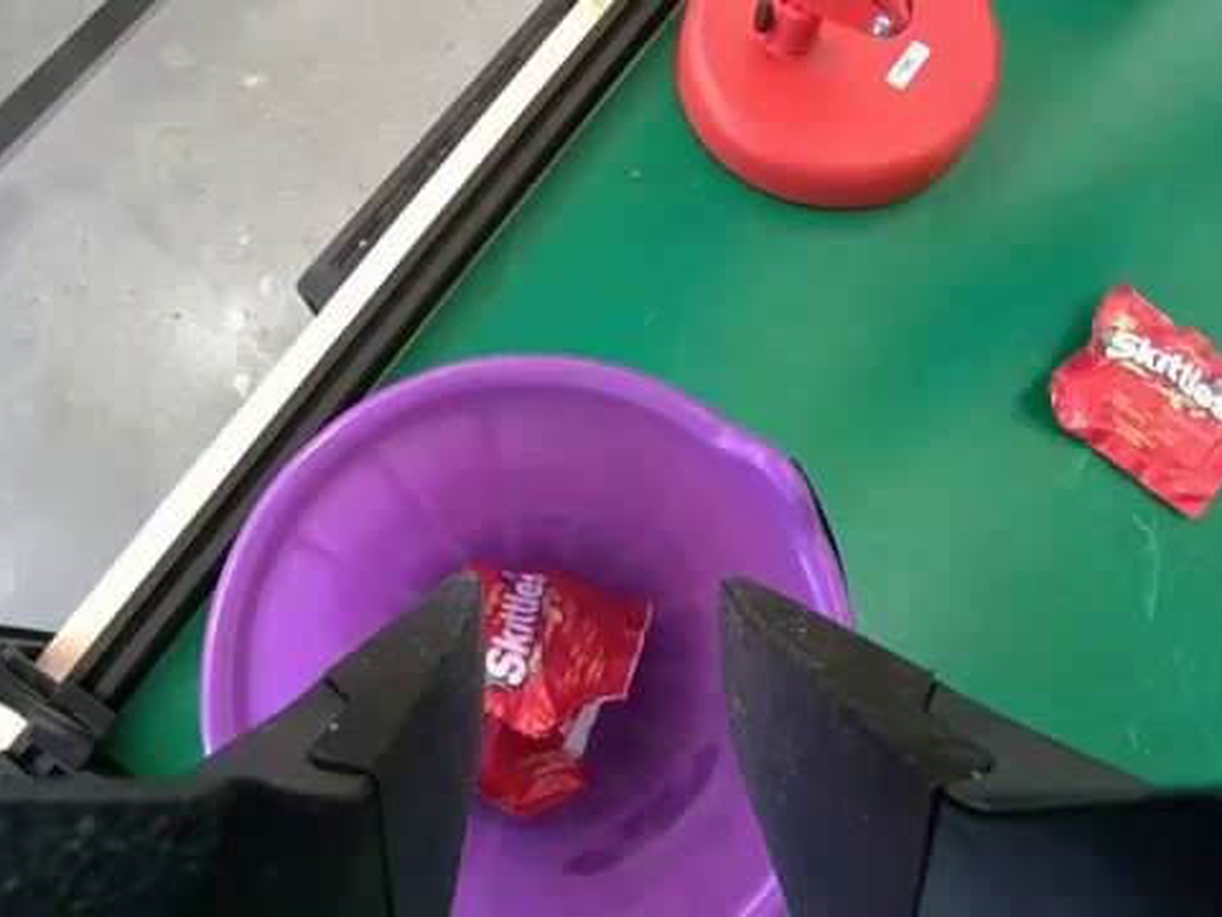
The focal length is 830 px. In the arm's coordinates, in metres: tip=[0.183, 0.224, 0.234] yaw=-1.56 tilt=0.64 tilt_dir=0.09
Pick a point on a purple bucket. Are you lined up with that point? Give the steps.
Purple bucket: at (525, 459)
Spot straight below the gripper: (595, 671)
Offset right in the image: about -0.020 m
Offset up in the image: about 0.065 m
Image right, in the arm's axes = (cos(yaw), sin(yaw)) = (cos(-1.56), sin(-1.56)) = (0.011, -1.000)
Image up, in the arm's axes = (-sin(yaw), cos(yaw)) = (1.000, 0.011)
Move = offset right * image right + offset up * image up = -0.020 * (0.011, -1.000) + 0.065 * (1.000, 0.011) = (0.065, 0.021) m
Goal = tip + move = (0.183, 0.224) + (0.065, 0.021) = (0.248, 0.245) m
Distance to move = sqrt(0.065^2 + 0.021^2) = 0.068 m
Lined up (within 0.02 m)? 0.068 >= 0.02, so no
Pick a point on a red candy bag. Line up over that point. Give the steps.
Red candy bag: at (1159, 398)
Spot straight below the gripper: (595, 671)
Offset right in the image: about 0.244 m
Offset up in the image: about 0.112 m
Image right, in the arm's axes = (cos(yaw), sin(yaw)) = (cos(-1.56), sin(-1.56)) = (0.011, -1.000)
Image up, in the arm's axes = (-sin(yaw), cos(yaw)) = (1.000, 0.011)
Move = offset right * image right + offset up * image up = 0.244 * (0.011, -1.000) + 0.112 * (1.000, 0.011) = (0.115, -0.243) m
Goal = tip + move = (0.183, 0.224) + (0.115, -0.243) = (0.298, -0.019) m
Distance to move = sqrt(0.115^2 + (-0.243)^2) = 0.269 m
Lined up before moving (within 0.02 m)? 0.269 >= 0.02, so no
